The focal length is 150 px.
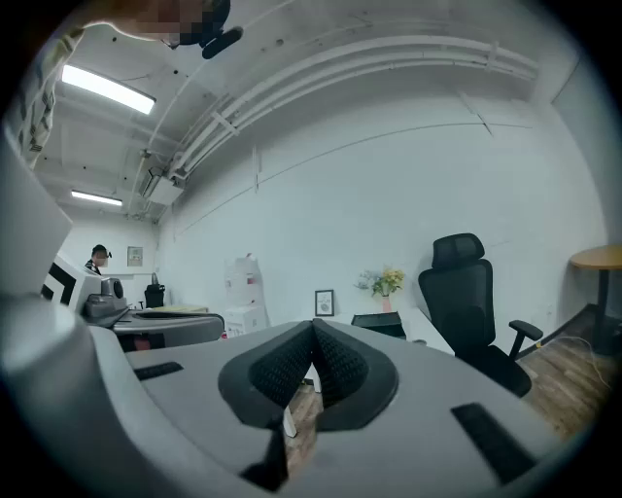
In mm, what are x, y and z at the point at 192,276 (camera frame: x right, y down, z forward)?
(-1989, 474, 2041)

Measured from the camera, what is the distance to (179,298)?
230.6cm

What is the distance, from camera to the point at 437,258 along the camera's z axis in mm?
717

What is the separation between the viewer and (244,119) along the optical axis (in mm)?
1179

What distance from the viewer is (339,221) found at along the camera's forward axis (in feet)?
3.725

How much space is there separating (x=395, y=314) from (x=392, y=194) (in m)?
0.834

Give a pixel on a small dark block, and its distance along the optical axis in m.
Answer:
(378, 324), 0.615 m

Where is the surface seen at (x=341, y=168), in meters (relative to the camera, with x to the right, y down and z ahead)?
(0.253, -0.683, 1.159)

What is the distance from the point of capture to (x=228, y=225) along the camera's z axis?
1.683 metres

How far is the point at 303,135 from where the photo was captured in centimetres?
134.9

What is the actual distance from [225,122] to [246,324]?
6.635 ft

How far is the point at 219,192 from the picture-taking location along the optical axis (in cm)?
185.5

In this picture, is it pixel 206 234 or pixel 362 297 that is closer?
pixel 362 297

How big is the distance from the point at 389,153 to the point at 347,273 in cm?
104.3

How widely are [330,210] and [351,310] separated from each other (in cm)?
80.4

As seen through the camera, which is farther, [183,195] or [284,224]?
[183,195]

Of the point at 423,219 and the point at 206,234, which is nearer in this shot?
the point at 423,219

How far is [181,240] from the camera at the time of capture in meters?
2.349
